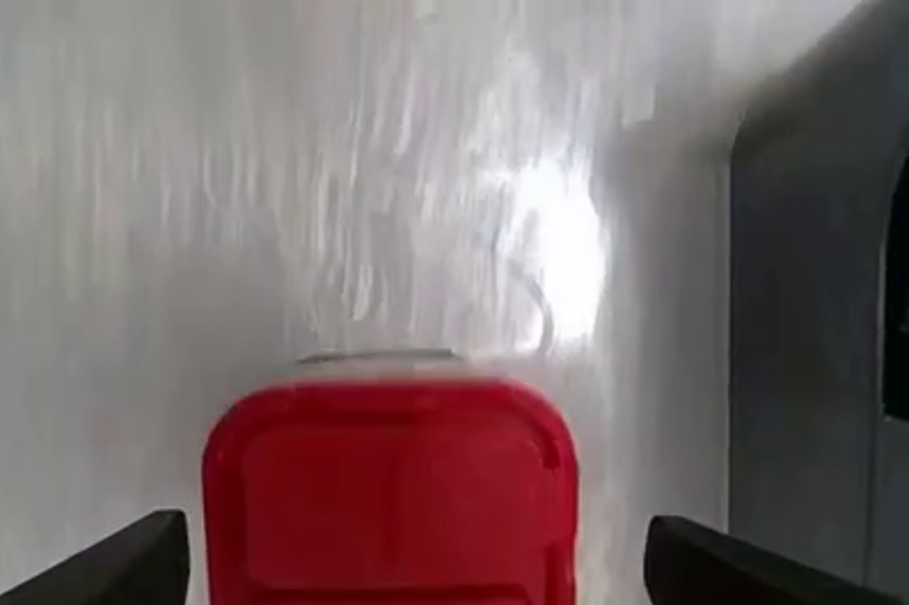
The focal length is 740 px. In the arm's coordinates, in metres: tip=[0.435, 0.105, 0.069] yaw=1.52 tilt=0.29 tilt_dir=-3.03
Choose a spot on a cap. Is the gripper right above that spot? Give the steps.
Cap: pixel (388, 599)
Spot straight below the gripper: (420, 542)
Gap right in the image ≈ -0.005 m
Gap up in the image ≈ 0.002 m
Image right, in the arm's axes = (cos(yaw), sin(yaw)) = (cos(1.52), sin(1.52)) = (0.051, 0.999)
Image up, in the arm's axes = (-sin(yaw), cos(yaw)) = (-0.999, 0.051)
Move = gap right × image right + gap up × image up = -0.005 × (0.051, 0.999) + 0.002 × (-0.999, 0.051) = (-0.002, -0.005) m
Goal = tip + move = (0.435, 0.105) + (-0.002, -0.005) = (0.433, 0.100) m
Length of the move = √((-0.002)² + (-0.005)²) = 0.005 m
Lined up (within 0.02 m)? 0.005 < 0.02, so yes
